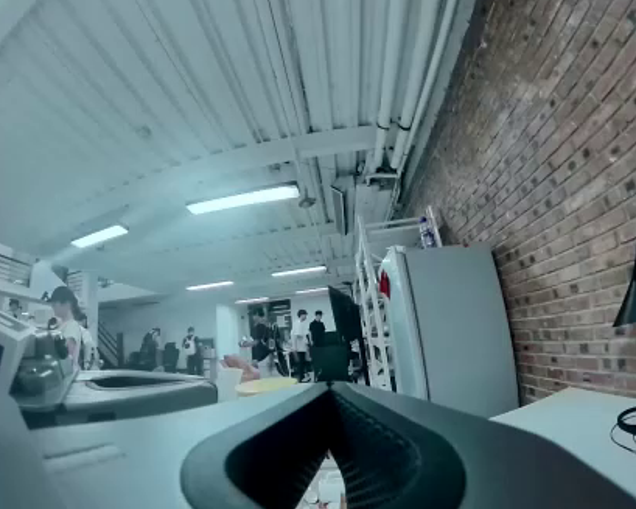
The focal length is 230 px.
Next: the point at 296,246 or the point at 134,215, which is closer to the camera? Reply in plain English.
The point at 134,215 is nearer the lens.

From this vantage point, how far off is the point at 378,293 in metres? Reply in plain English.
1.56m.

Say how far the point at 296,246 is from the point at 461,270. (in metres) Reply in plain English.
It comes to 2.88m.

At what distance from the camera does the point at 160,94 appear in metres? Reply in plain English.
Its depth is about 1.41m.

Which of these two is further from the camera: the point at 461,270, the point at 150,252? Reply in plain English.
It's the point at 150,252.

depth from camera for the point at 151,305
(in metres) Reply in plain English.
3.81m.

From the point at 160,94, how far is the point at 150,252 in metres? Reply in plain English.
Best guess: 3.03m.

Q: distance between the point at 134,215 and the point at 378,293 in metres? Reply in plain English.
Estimated: 3.18m.

